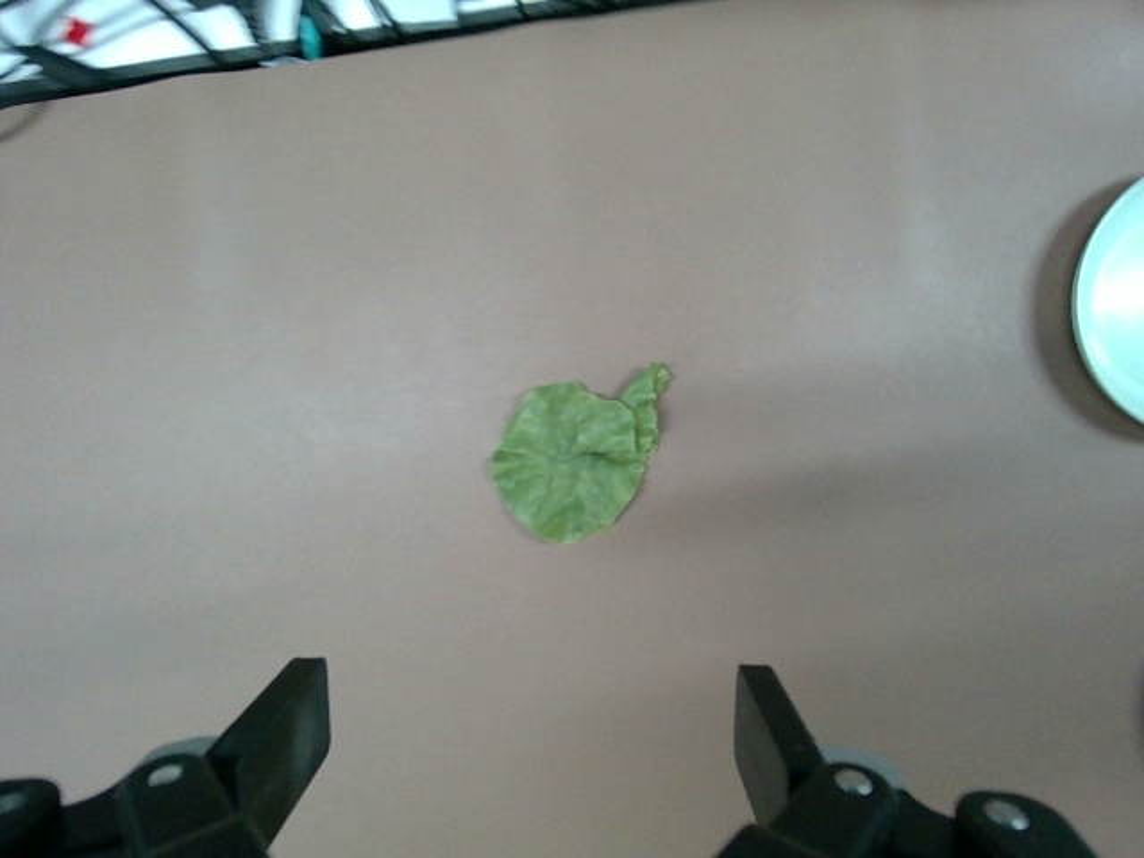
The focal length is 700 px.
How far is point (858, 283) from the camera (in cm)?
50.2
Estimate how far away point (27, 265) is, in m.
0.498
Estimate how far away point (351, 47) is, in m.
0.496
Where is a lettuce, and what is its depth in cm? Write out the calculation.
Position in the image: (572, 462)
Edge pixels: (515, 411), (646, 472)
Span in pixels = √((646 − 515)² + (472 − 411)²) = 145 px
Physical span ≈ 10.4 cm
Distance = focal length × physical span ÷ span in pixels = 700 × 10.4 ÷ 145 = 50.2 cm
